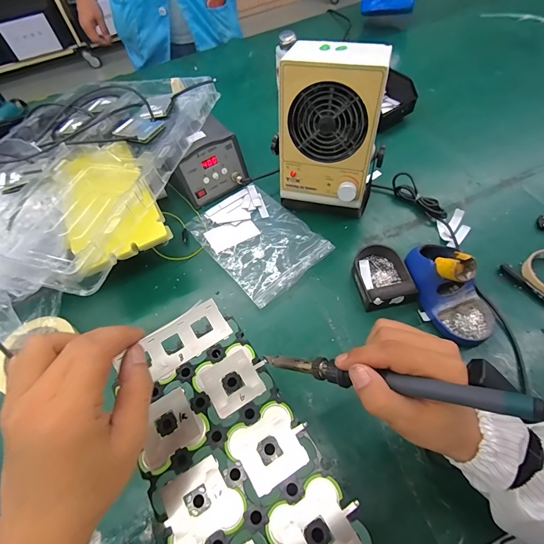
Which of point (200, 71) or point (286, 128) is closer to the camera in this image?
point (286, 128)

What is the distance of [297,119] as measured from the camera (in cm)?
47.5

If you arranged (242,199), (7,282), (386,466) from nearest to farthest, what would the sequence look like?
(386,466) → (7,282) → (242,199)

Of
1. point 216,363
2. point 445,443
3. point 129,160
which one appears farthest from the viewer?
point 129,160

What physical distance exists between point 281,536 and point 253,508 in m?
0.03

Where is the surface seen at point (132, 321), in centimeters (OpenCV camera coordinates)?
(-22.1, 7.8, 52.2)

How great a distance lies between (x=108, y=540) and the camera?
370mm

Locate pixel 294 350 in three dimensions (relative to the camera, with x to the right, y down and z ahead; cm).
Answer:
(3.2, 11.1, 46.3)

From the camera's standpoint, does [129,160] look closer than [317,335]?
No

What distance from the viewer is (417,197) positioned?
581mm

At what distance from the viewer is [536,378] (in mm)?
427

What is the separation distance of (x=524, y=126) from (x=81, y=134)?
34.21 inches

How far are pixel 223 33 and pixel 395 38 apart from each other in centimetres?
47.8

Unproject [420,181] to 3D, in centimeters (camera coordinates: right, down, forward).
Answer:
(28.0, -17.1, 62.1)

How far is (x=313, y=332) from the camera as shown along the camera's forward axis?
481mm

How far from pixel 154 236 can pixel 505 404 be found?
45.7 centimetres

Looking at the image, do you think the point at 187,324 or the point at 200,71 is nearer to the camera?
the point at 187,324

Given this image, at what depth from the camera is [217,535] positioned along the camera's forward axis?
10.09 inches

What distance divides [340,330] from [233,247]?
22.4 cm

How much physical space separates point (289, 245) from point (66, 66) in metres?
2.41

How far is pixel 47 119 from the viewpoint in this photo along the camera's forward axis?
65.7 centimetres

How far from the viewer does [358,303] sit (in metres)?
0.50

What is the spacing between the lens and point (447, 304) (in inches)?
18.48
